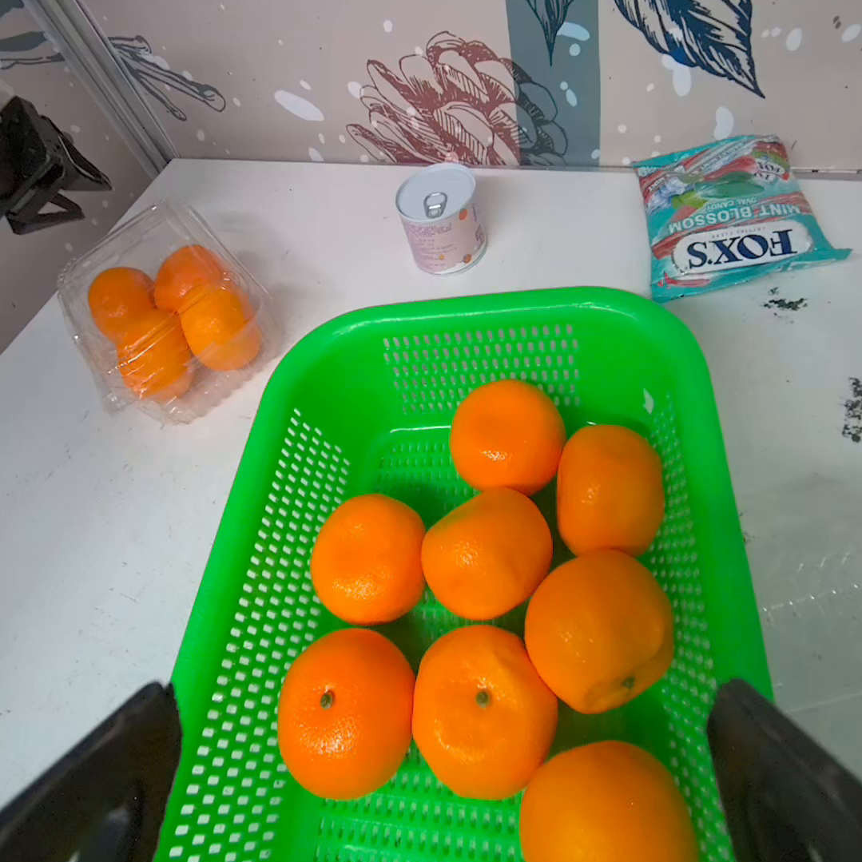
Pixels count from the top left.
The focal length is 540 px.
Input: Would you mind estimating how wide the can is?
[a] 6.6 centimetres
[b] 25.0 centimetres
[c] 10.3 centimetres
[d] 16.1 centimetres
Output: [a] 6.6 centimetres
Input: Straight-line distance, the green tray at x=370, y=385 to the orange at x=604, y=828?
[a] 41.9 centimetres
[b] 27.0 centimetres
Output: [b] 27.0 centimetres
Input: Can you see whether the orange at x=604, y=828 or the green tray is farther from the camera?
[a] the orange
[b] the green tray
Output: [b] the green tray
